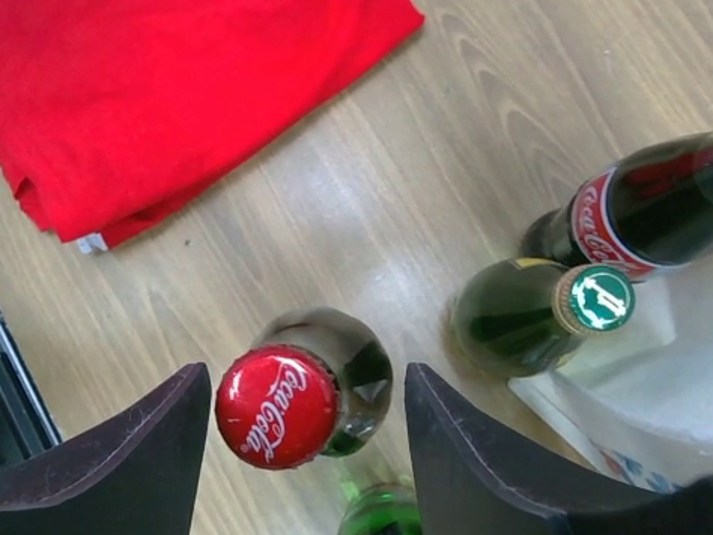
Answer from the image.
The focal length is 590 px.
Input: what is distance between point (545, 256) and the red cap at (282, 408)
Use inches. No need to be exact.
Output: About 11 in.
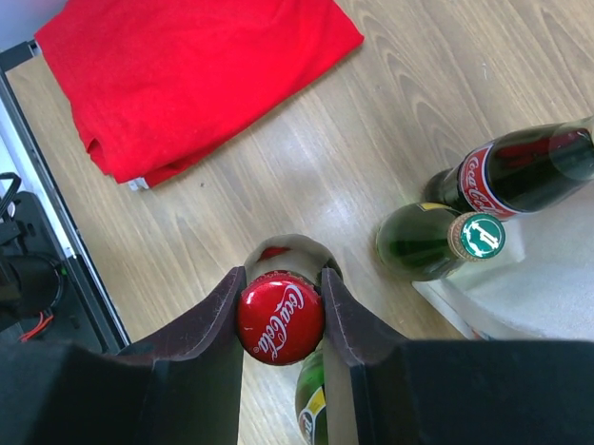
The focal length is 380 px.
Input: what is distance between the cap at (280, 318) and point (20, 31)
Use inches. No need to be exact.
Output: About 21 in.
